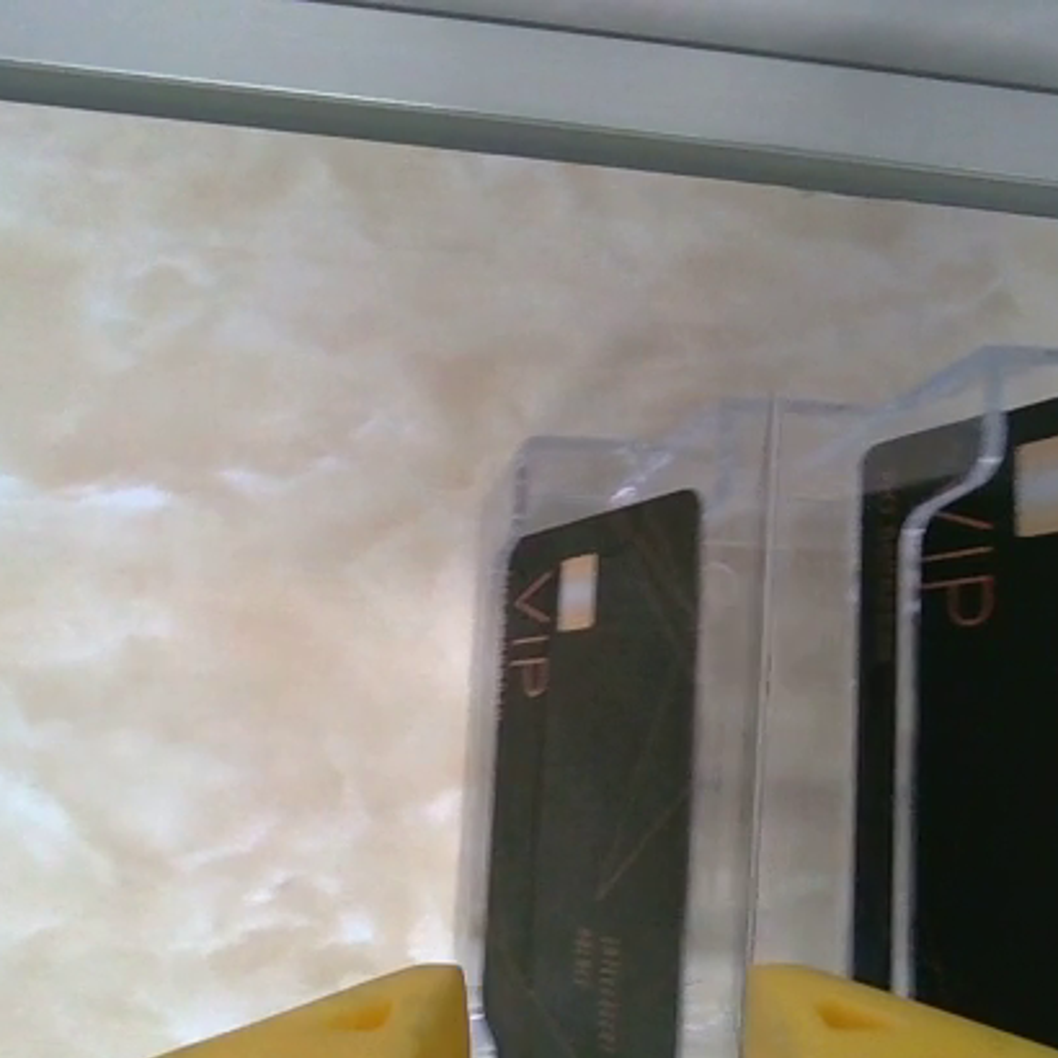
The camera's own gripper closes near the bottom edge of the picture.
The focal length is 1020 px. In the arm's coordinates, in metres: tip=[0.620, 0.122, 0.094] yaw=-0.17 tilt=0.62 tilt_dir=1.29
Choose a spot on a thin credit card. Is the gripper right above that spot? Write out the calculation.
Thin credit card: at (592, 772)
Going straight down, the gripper lands at: (578, 947)
Gap right in the image ≈ 0.002 m
Gap up in the image ≈ 0.023 m
Image right, in the arm's axes = (cos(yaw), sin(yaw)) = (cos(-0.17), sin(-0.17)) = (0.986, -0.169)
Image up, in the arm's axes = (-sin(yaw), cos(yaw)) = (0.169, 0.986)
Move = gap right × image right + gap up × image up = 0.002 × (0.986, -0.169) + 0.023 × (0.169, 0.986) = (0.006, 0.022) m
Target = tip + move = (0.620, 0.122) + (0.006, 0.022) = (0.626, 0.144) m
Distance to move = √(0.006² + 0.022²) = 0.023 m
Lined up (within 0.02 m)? 0.023 ≥ 0.02, so no
